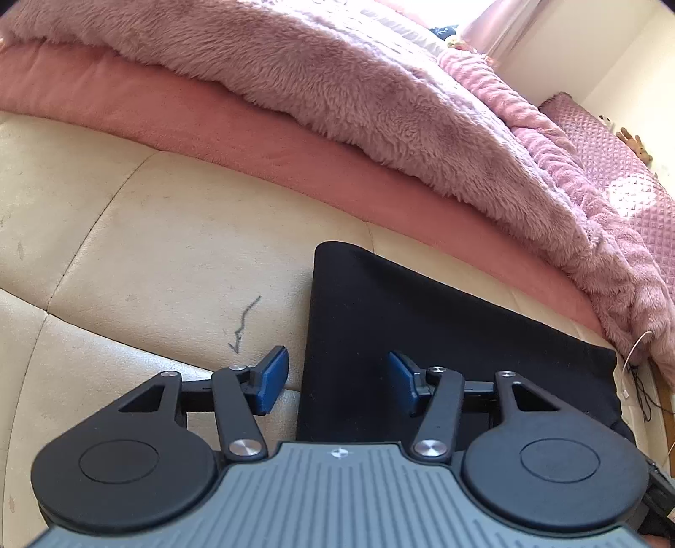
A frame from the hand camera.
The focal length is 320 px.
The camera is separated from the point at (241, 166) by 23.8 centimetres.
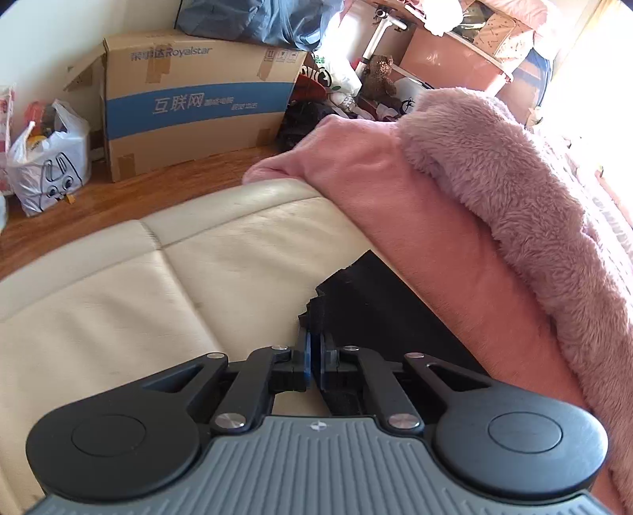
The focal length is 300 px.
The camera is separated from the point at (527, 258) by 22.3 centimetres.
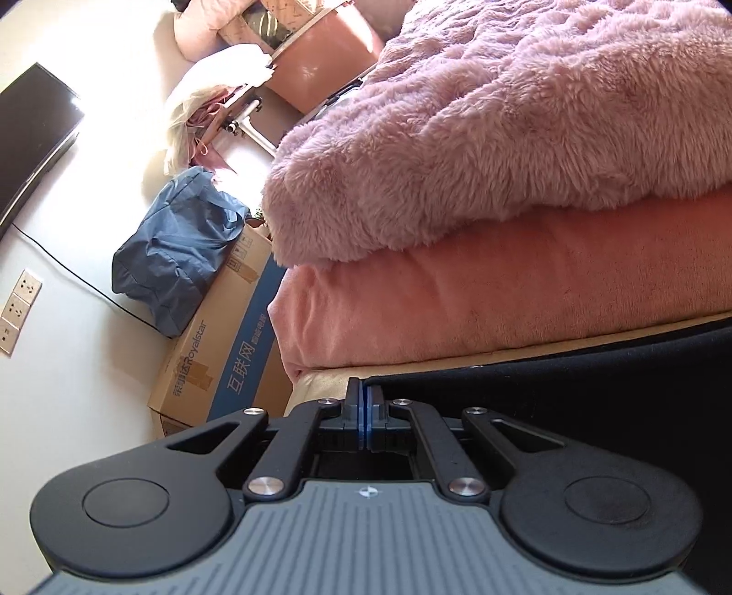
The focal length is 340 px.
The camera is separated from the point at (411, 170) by 19.9 centimetres.
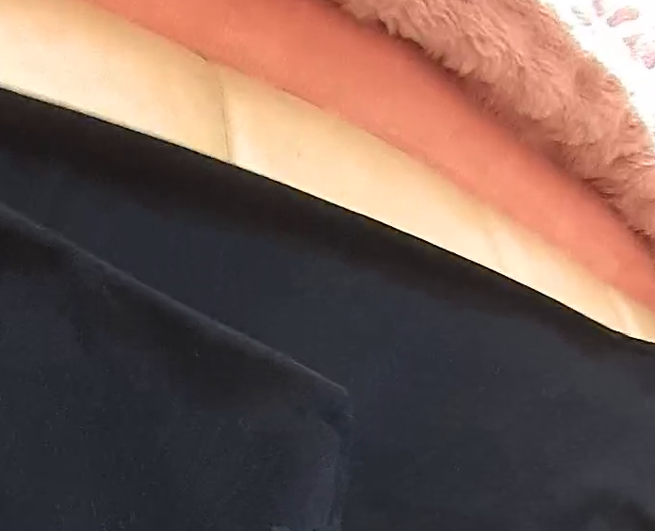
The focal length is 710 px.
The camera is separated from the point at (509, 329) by 36.9 centimetres.
